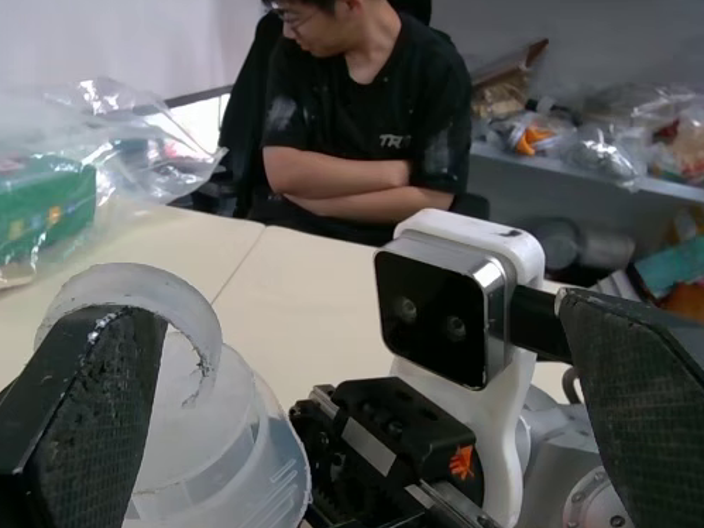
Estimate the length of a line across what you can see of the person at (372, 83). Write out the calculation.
Real size ≈ 37.0 cm
Endpoints: (268, 77), (470, 90)
Size in the image = √((470 − 268)² + (90 − 77)²) = 202 px
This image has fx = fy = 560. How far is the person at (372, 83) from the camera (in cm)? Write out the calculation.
Depth = focal length × real size / size in the image = 560 × 37.0 / 202 = 102.6 cm
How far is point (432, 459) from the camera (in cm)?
15.1
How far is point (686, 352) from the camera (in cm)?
7.0
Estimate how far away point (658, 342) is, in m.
0.074
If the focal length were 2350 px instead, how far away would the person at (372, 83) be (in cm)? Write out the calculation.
Depth = focal length × real size / size in the image = 2350 × 37.0 / 202 = 430.4 cm
